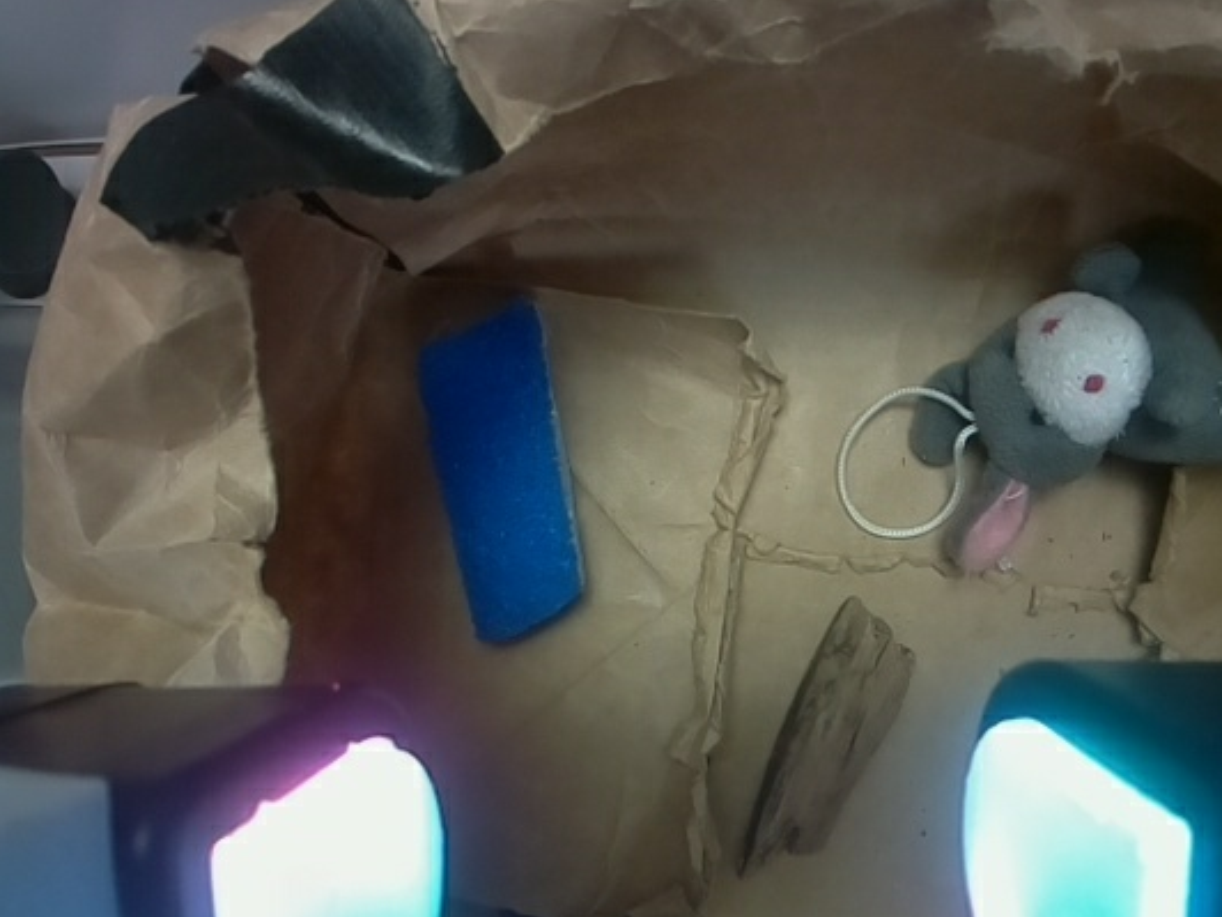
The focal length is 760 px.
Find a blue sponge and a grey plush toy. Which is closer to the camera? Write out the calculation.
Blue sponge: pixel (501, 463), depth ≈ 17.2 cm
Grey plush toy: pixel (1108, 366), depth ≈ 14.2 cm
Compare the depths: 14.2 < 17.2
Closer to the camera: grey plush toy
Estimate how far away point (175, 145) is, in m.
0.074
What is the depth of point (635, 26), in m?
0.089
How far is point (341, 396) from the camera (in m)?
0.176
